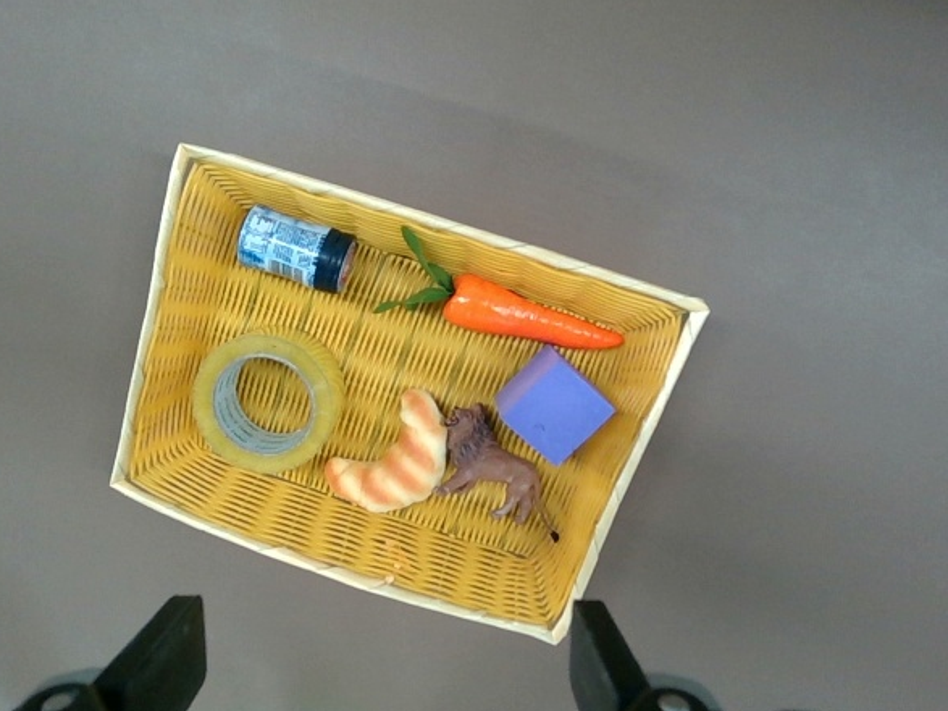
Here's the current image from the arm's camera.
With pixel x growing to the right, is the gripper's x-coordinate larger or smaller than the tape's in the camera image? larger
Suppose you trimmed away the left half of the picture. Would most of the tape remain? no
